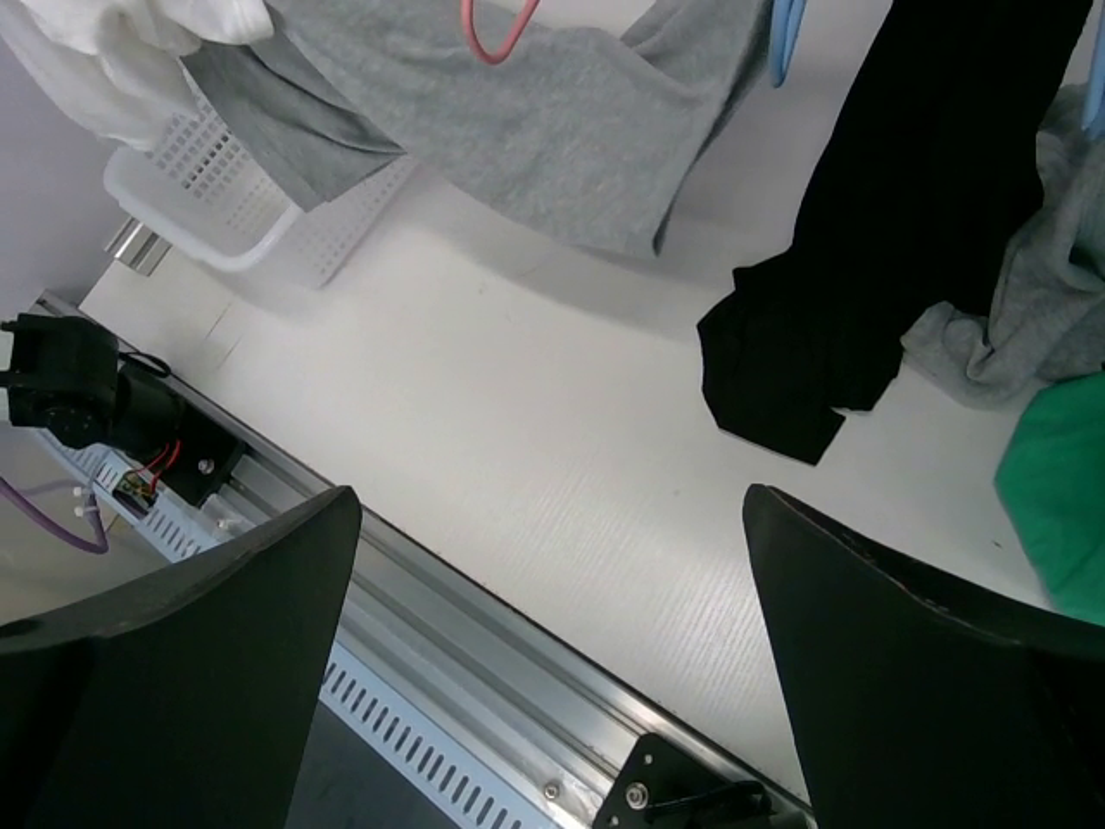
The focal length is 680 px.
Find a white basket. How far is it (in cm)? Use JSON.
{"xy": [197, 190], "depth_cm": 69.8}
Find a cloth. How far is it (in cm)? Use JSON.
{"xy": [1045, 329], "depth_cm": 36.8}
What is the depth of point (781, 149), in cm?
53.3
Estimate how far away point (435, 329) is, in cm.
57.9
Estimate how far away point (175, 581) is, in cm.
9.3
